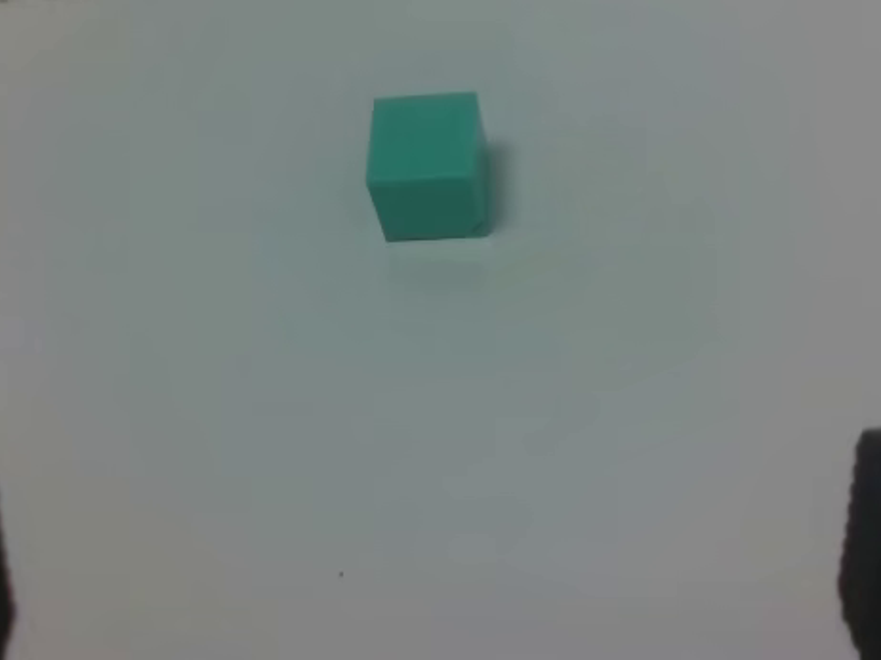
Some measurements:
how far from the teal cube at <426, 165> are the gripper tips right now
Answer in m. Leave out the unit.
0.291
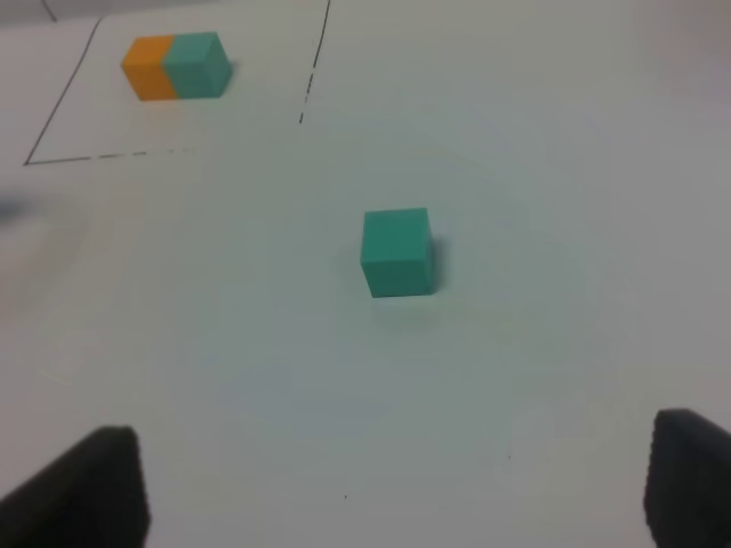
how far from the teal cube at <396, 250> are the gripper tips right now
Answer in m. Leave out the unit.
0.292
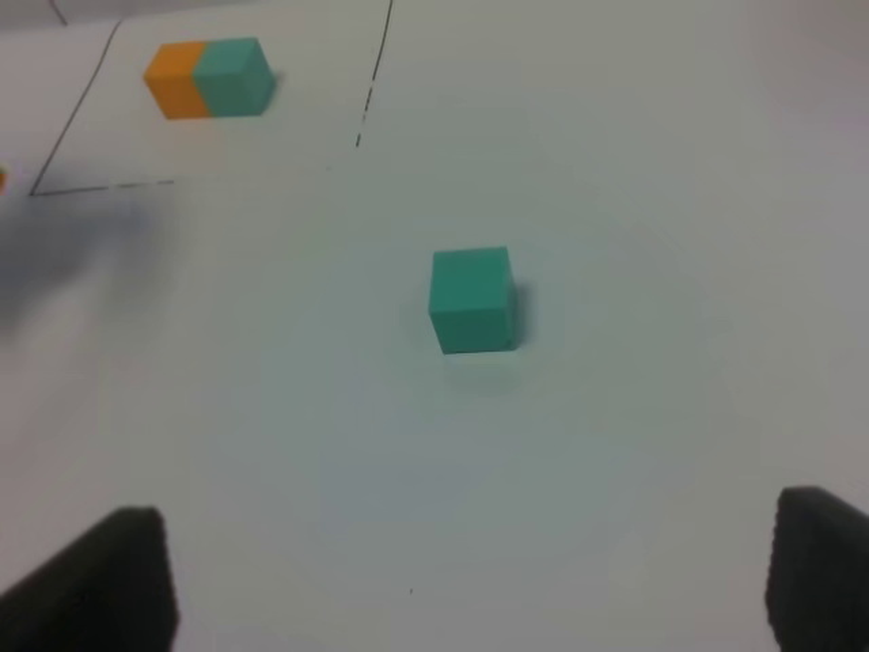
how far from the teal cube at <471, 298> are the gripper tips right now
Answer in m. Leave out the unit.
0.292
